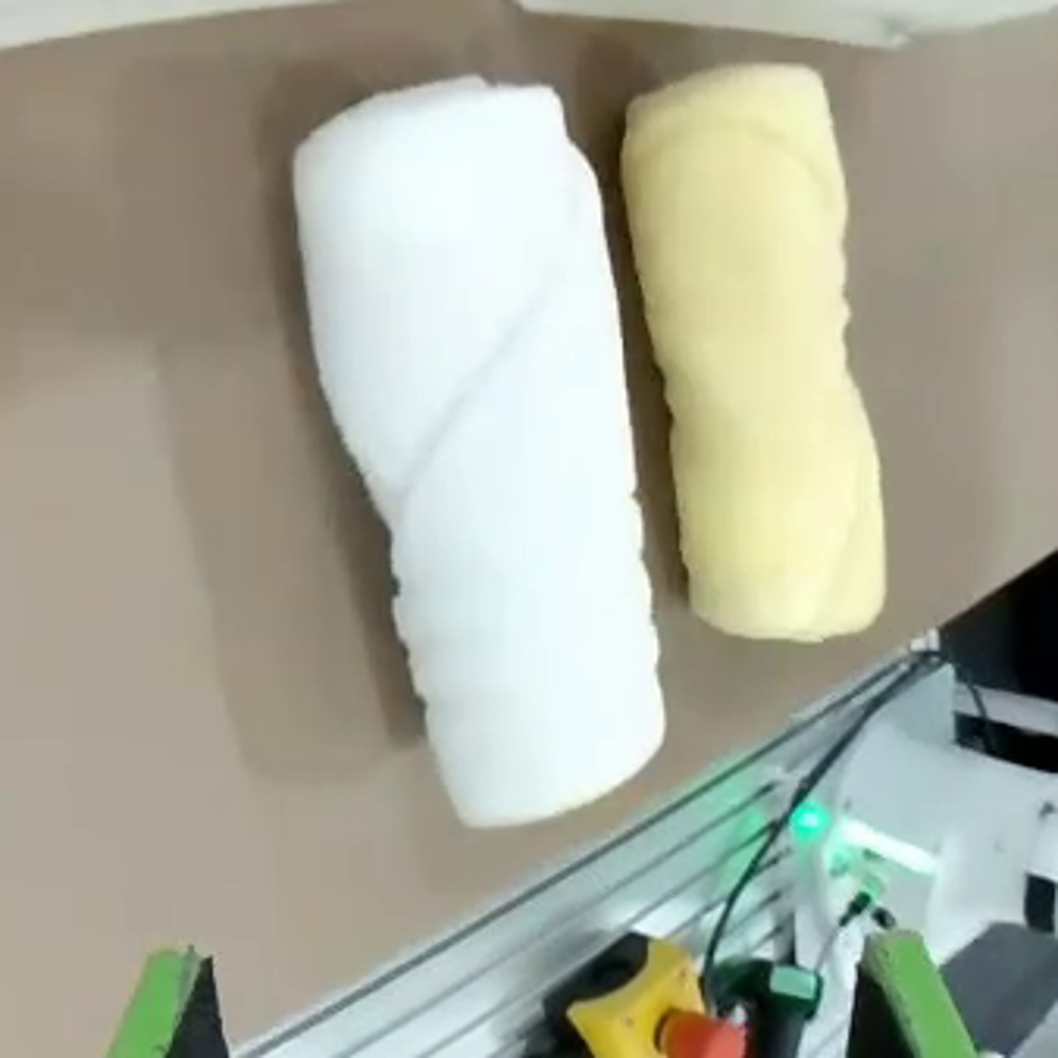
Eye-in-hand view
**How wide is the yellow towel at pixel x=727, y=154 from the gripper's point of view? Measure in centimeters. Leave out the unit.**
6.5

**I need the width of the white towel at pixel x=464, y=317. Measure in centimeters. Leave out the unit.**
7.7

**What is the longest measurement of the white towel at pixel x=464, y=317? Measure in centimeters. Leave out the unit.**
20.7

**between the yellow towel at pixel x=727, y=154 and the white towel at pixel x=464, y=317 which is further from camera**
yellow towel

